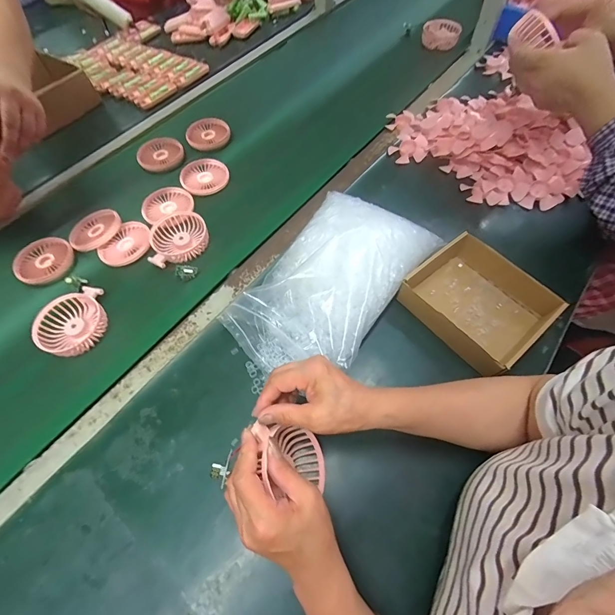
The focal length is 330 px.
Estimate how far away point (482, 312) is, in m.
0.42
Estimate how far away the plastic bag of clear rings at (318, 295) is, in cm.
44.8
